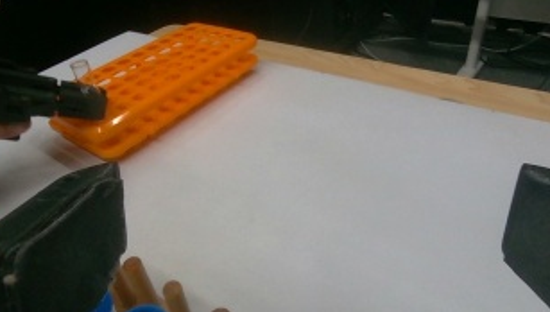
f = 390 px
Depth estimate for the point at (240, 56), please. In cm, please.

48.5 cm

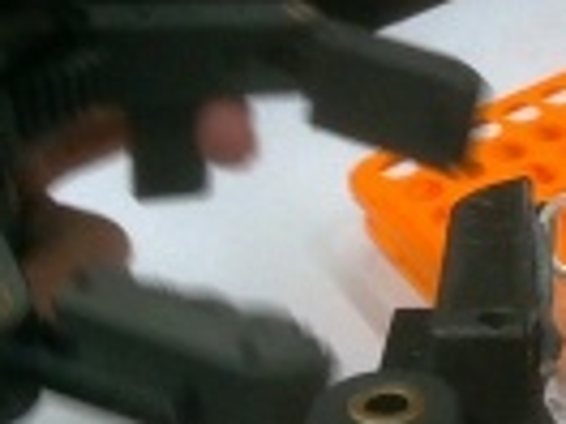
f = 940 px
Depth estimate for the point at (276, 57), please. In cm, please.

21.0 cm

